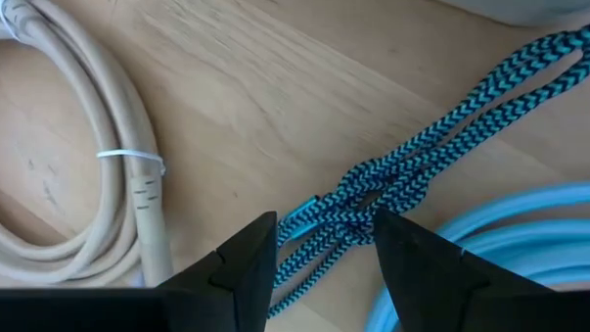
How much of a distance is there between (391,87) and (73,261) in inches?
6.20

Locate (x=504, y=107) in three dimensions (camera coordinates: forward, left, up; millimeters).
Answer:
(96, -64, 18)

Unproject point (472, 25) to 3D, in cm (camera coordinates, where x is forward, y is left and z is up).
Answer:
(10.2, -5.7, 4.5)

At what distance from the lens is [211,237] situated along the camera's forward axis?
5.45 inches

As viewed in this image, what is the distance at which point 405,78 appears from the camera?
4.30 inches

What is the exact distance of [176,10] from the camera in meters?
0.127

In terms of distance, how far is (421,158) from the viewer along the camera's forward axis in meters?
0.105

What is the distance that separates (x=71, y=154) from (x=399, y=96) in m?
0.151

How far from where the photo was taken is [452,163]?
0.358 feet

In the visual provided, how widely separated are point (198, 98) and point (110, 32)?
0.166 ft

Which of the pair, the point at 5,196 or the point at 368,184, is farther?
the point at 5,196

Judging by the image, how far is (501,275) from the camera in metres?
0.061

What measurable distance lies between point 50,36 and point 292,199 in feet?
0.377

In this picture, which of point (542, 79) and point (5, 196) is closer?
point (542, 79)

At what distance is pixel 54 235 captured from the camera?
0.162 meters

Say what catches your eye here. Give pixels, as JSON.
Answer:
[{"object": "teal-and-black braided USB cable", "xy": [373, 202]}]

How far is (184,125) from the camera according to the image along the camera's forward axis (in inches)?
5.27

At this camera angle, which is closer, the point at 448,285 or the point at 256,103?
the point at 448,285
